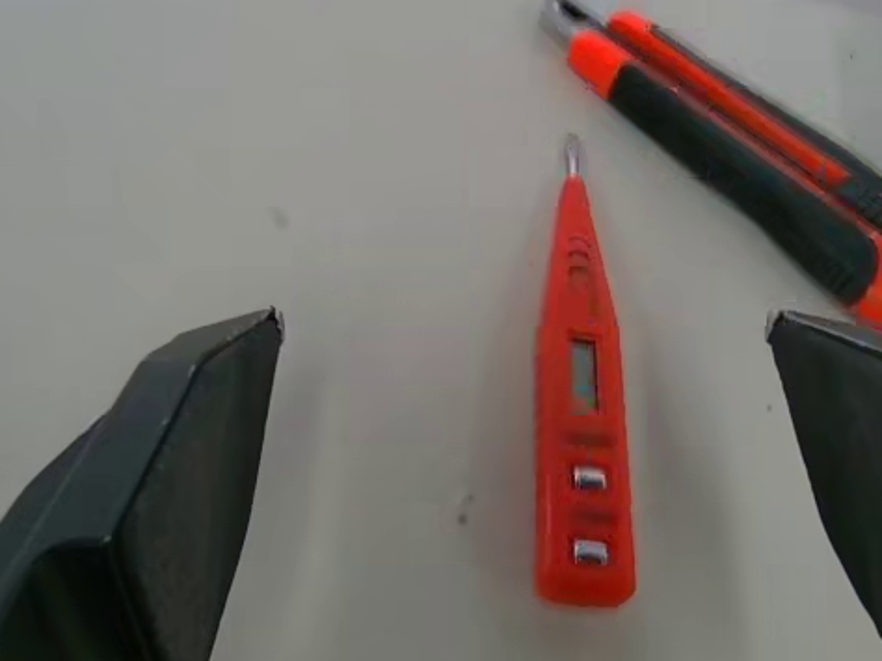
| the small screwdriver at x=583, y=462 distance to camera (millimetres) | 132 |
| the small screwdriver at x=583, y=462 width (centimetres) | 1.6 |
